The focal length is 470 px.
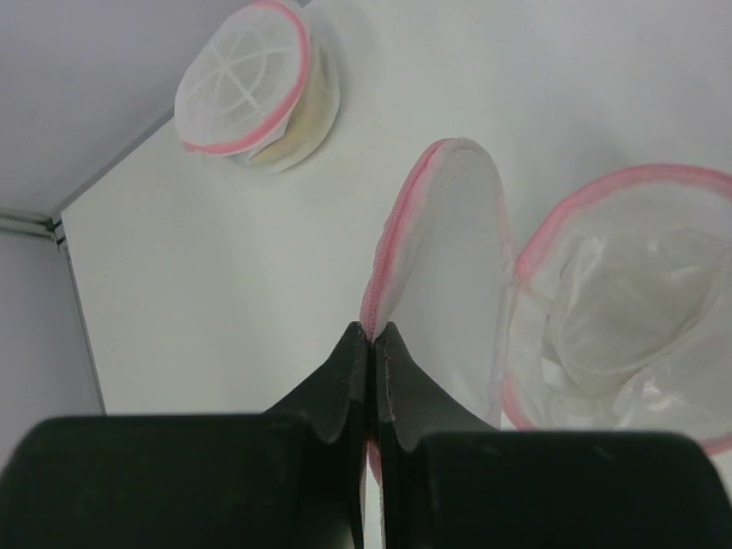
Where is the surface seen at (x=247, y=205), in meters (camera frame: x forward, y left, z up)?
(0.547, 0.138, 0.080)

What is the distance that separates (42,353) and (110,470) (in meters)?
0.775

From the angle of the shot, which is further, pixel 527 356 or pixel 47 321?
pixel 47 321

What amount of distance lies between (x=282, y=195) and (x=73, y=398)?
441 millimetres

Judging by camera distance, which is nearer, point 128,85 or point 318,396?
point 318,396

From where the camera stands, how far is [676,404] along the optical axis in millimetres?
262

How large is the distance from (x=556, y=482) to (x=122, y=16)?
61.6 cm

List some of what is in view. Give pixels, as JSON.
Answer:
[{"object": "lid", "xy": [454, 237]}]

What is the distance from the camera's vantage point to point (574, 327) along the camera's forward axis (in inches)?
12.98

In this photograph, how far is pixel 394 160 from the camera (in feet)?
1.542

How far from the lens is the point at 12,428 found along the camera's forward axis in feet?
1.922

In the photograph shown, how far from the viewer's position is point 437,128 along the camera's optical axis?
0.453 metres

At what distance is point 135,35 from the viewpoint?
52.5 cm

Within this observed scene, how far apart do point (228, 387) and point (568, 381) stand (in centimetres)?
36.5

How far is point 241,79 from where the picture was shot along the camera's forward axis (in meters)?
0.433

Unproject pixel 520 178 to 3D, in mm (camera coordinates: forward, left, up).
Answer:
(413, -137, 86)

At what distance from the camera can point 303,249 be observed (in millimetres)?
507

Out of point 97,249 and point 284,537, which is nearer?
point 284,537
